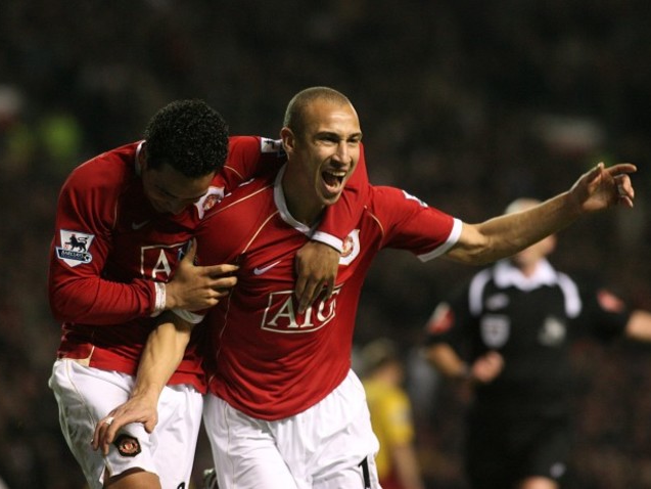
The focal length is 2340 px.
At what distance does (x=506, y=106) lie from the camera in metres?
31.0

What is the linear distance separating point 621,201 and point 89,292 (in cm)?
207

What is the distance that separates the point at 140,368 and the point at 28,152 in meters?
17.1

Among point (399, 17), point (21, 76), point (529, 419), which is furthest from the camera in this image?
point (399, 17)

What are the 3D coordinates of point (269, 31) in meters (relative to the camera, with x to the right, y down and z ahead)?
(-0.73, -2.77, 30.36)

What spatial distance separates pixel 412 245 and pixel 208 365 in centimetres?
94

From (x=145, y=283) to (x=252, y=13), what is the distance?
22025mm

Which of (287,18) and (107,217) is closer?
(107,217)

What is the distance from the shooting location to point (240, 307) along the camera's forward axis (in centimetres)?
888

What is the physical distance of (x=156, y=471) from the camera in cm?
877

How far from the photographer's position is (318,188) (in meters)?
8.53

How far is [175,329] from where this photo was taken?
8.88 m

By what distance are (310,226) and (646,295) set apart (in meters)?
16.7

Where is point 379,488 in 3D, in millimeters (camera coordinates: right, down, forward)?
(210, 946, 9070)

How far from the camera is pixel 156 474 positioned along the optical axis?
8.57 metres

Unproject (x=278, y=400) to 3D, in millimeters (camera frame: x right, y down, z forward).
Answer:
(-180, 598, 8961)

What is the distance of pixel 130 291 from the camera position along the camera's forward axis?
8.52m

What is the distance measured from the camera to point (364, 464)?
903cm

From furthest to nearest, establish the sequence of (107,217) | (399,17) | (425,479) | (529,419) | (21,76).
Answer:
(399,17) → (21,76) → (425,479) → (529,419) → (107,217)

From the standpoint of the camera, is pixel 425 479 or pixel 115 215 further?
pixel 425 479

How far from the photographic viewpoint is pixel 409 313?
82.1 ft

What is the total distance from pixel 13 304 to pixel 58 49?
6198 millimetres

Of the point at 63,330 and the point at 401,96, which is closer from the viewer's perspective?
the point at 63,330
